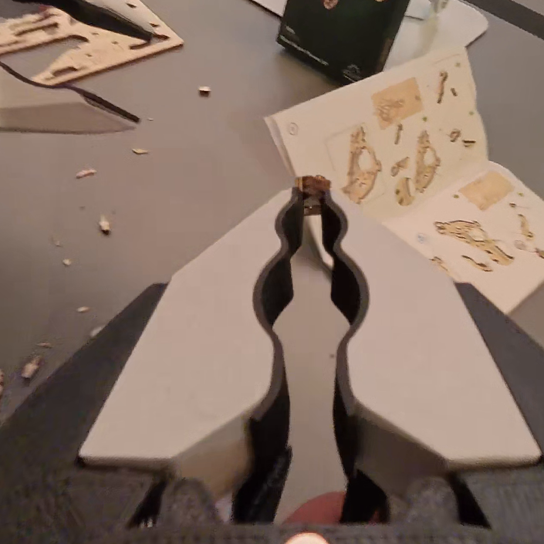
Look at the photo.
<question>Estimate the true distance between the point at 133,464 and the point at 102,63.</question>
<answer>36.4 centimeters</answer>
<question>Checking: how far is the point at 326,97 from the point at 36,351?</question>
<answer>19.9 centimeters</answer>
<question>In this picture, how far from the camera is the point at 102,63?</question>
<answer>36.1 centimeters</answer>
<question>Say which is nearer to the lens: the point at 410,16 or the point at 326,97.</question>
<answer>The point at 326,97</answer>
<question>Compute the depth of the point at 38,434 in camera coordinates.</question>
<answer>7.1 centimeters</answer>
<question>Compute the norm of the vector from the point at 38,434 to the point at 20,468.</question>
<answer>0.5 centimeters</answer>
